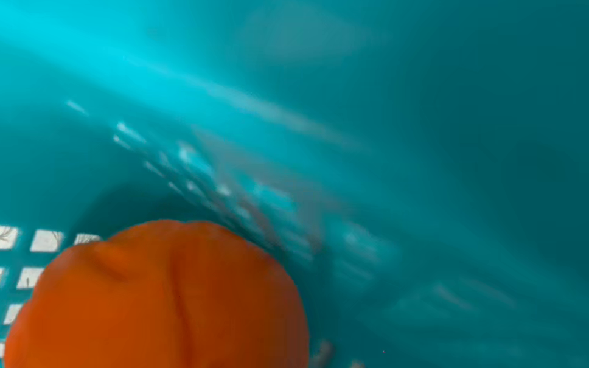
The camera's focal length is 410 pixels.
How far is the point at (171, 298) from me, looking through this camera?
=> about 77 mm
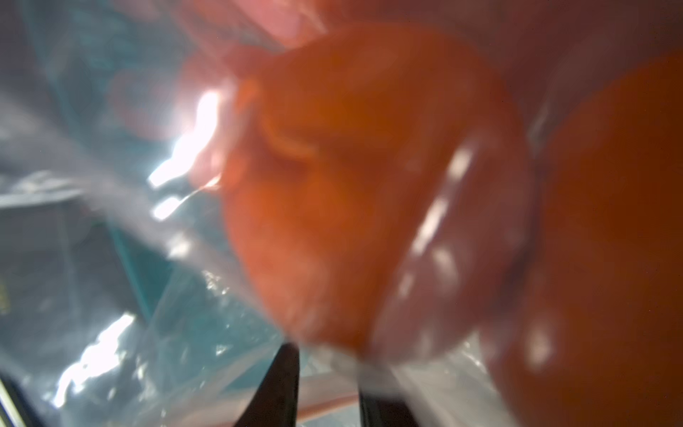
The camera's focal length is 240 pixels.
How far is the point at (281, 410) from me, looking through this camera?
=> about 61 mm
